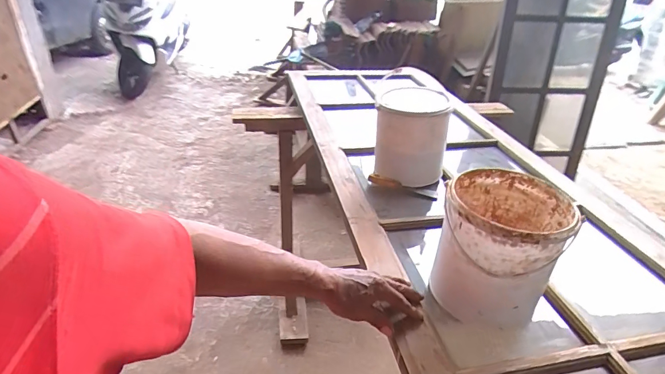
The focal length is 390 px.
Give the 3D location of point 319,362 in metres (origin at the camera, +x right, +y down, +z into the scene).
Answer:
(-0.051, 0.661, 1.483)

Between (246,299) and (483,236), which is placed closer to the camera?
(483,236)

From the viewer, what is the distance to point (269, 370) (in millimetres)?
1462

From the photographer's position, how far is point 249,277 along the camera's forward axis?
46.1 centimetres

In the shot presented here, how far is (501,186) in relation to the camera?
67.6 cm

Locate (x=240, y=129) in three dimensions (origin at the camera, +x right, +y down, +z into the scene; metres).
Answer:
(-0.653, -0.406, 2.780)

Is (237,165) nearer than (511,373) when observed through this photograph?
No

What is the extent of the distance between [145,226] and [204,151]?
2447 millimetres

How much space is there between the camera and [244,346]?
1531 millimetres

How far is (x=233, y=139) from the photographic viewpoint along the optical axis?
9.164ft

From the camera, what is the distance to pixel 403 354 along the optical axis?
553 mm

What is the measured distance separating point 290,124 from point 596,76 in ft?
6.146

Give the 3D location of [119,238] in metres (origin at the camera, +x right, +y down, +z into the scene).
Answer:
(-0.156, 0.038, 0.288)

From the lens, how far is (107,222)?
28.2 centimetres

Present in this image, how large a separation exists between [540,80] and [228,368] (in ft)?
6.699

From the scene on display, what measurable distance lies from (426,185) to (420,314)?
42.1cm

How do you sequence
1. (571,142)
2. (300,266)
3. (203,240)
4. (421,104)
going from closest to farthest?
(203,240) → (300,266) → (421,104) → (571,142)

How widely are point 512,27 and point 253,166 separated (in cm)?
167.4

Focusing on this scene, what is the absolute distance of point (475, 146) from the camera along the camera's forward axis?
1193 millimetres

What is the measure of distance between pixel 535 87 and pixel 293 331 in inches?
68.74

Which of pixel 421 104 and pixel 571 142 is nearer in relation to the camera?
pixel 421 104

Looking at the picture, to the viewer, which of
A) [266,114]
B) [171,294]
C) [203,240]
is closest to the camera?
[171,294]

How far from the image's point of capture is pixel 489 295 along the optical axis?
22.31 inches
